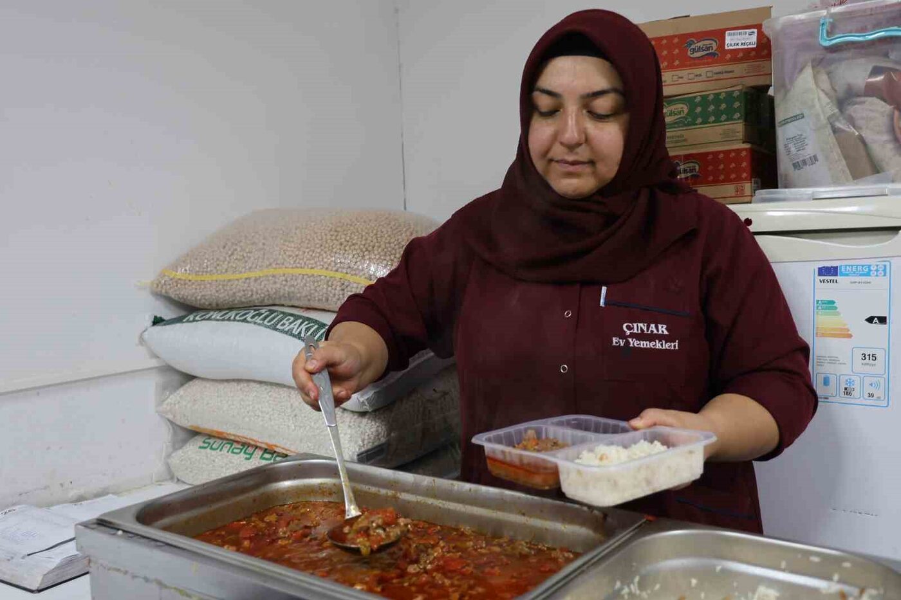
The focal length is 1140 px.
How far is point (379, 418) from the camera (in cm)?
173.9
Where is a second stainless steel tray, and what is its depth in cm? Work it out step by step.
Location: (369, 492)
Edge pixels: (103, 516), (639, 525)
Size in pixels = √((639 - 103)² + (525 - 516)²) = 536 px
Real size ≈ 59.2 cm
Distance = focal length × real size / size in pixels = 1140 × 59.2 / 536 = 125.9 cm
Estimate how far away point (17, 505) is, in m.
1.703
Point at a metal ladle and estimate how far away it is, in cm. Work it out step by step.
Location: (340, 456)
Edge pixels: (311, 337), (356, 552)
Size in pixels = √((356 - 311)² + (552 - 337)²) = 220 px
Real size ≈ 25.8 cm
Distance = focal length × real size / size in pixels = 1140 × 25.8 / 220 = 133.7 cm
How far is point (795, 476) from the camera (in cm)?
161.4
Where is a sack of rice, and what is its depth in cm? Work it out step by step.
Location: (268, 350)
Edge pixels: (144, 330), (447, 366)
Size in pixels = √((447 - 144)² + (366 - 330)²) = 305 px
Real size ≈ 48.4 cm
Distance = focal length × real size / size in pixels = 1140 × 48.4 / 305 = 180.9 cm
